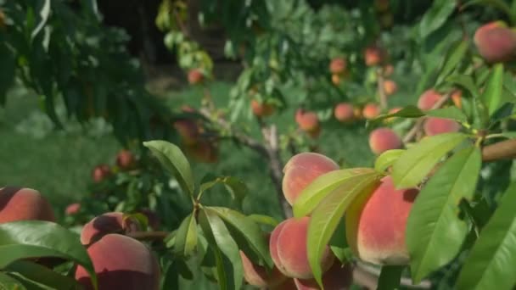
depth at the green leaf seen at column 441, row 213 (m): 0.664
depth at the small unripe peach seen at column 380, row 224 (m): 0.721
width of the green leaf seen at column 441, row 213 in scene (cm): 4.0
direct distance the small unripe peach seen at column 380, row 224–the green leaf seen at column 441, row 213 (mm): 69
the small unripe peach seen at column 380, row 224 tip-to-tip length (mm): 67
